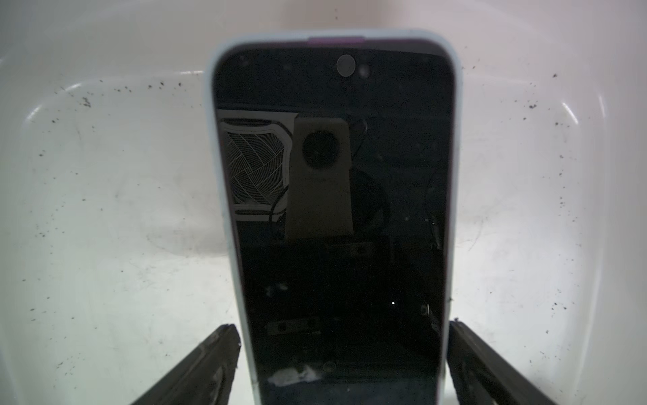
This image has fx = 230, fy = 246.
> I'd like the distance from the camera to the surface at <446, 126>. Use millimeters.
It's 73 millimeters away.
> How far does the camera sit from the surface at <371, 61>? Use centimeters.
6.7 centimeters.
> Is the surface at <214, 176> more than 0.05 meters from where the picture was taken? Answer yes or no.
Yes.
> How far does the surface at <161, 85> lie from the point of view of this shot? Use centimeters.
10.9 centimeters, roughly.
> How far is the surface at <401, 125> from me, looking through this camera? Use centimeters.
Estimated at 7.2 centimeters.
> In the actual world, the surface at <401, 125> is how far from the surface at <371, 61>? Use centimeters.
roughly 2.0 centimeters
